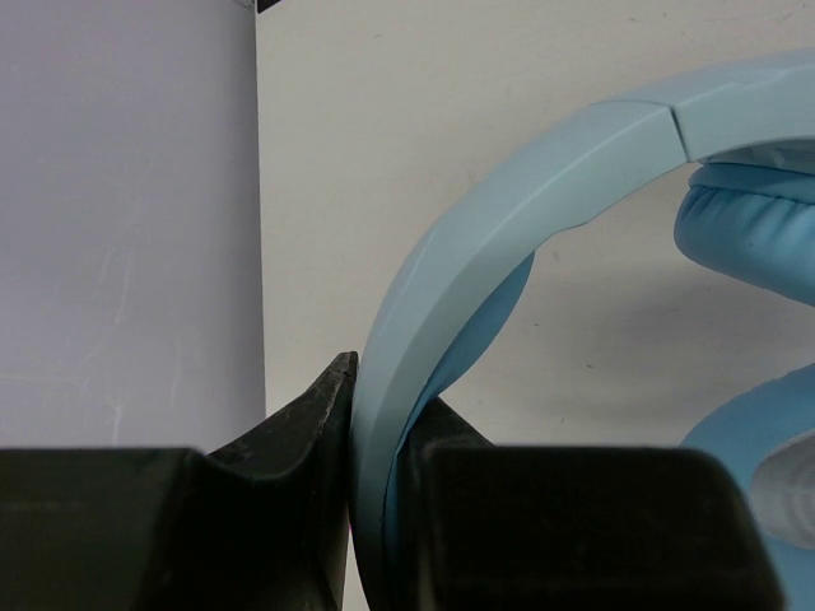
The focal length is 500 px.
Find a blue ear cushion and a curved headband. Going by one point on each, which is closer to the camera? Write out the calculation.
Blue ear cushion: at (745, 222), depth: about 10.0 cm
Curved headband: at (743, 111), depth: about 7.5 cm
Compare the depths: 7.5 < 10.0
Closer: curved headband
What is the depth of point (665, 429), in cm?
31.6
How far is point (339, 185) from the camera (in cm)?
48.4
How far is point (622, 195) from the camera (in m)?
0.078
